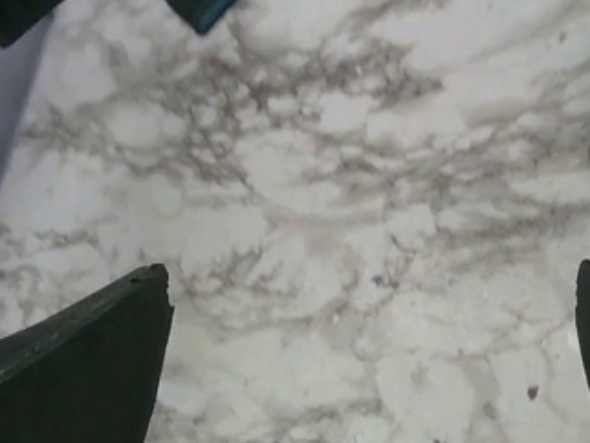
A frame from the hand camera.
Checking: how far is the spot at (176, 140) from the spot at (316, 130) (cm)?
16.8 centimetres.
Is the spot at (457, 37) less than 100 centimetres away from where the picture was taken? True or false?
True.
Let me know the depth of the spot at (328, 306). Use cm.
59.7 centimetres.
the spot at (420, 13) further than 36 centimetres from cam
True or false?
True.
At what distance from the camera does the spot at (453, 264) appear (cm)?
54.5 centimetres.
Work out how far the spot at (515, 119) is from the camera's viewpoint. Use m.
0.547 metres.
